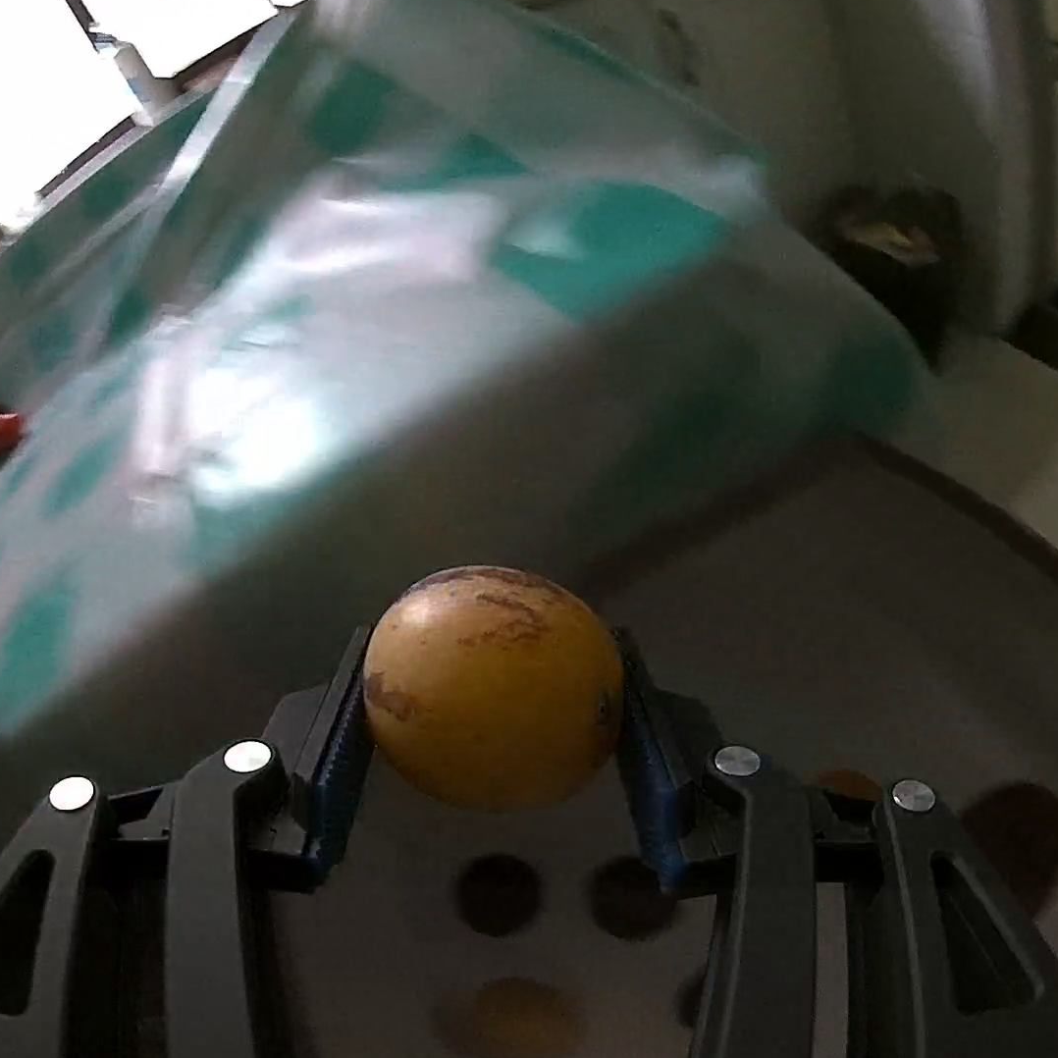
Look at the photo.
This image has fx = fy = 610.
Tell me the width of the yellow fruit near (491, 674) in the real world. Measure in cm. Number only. 4.2
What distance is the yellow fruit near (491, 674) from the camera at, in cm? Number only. 8.8
